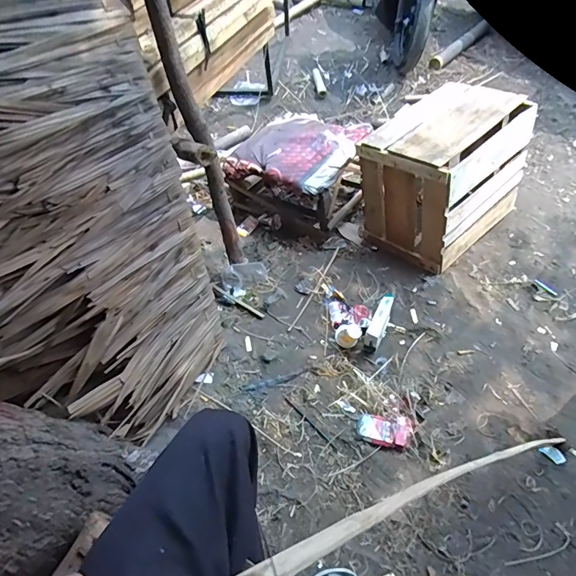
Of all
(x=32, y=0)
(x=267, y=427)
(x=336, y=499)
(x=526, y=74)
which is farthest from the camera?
(x=526, y=74)

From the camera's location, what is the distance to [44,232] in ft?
2.652

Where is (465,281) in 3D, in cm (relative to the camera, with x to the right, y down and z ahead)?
(59.8, -2.3, 138.4)

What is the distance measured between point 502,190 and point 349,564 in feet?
4.109

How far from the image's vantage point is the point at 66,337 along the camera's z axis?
35.33 inches

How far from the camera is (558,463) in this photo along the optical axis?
104.1 centimetres

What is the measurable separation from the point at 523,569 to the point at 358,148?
1.183 m

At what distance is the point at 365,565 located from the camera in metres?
0.894

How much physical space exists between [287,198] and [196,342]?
2.997 feet

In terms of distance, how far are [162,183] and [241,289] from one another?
0.509 meters

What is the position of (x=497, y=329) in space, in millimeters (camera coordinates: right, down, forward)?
(657, 130, 1288)

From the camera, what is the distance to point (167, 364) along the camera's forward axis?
1.016 metres

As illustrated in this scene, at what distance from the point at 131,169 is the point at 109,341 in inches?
15.22

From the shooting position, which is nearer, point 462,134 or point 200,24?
point 200,24

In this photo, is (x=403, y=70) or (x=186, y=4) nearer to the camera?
(x=186, y=4)

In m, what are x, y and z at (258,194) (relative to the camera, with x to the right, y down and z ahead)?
(-0.129, -0.405, 1.786)

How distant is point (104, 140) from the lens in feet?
2.836

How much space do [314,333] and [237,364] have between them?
27.2 cm

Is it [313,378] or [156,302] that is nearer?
[156,302]

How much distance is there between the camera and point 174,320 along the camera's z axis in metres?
1.048

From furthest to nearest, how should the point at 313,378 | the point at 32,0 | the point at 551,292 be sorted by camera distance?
the point at 551,292 → the point at 313,378 → the point at 32,0

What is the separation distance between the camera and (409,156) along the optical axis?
1226 mm

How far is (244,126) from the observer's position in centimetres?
212.1
